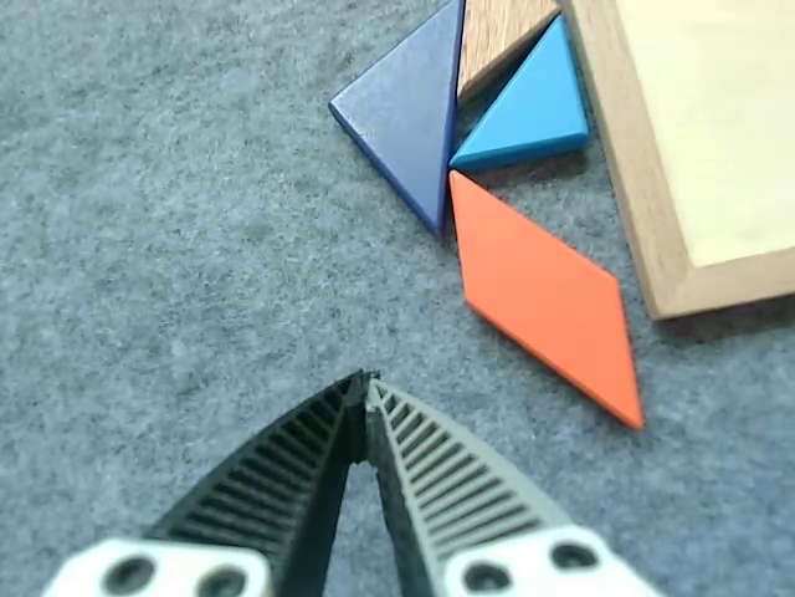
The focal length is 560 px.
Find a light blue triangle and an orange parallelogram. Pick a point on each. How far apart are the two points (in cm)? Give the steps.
Light blue triangle: at (529, 112), depth ~ 13.9 cm
Orange parallelogram: at (547, 299), depth ~ 13.2 cm
Offset across the image ~ 4.6 cm
Depth offset = 13.9 - 13.2 = 0.7 cm
Straight-line distance = sqrt(offset across the image**2 + depth offset**2) = sqrt(4.6**2 + 0.7**2) = 4.7 cm
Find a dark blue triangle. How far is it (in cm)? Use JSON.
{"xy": [404, 120], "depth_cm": 14.5}
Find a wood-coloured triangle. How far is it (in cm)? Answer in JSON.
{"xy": [497, 39], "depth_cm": 14.4}
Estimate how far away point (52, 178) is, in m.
0.178
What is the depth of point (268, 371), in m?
0.153
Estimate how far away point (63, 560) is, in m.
0.158
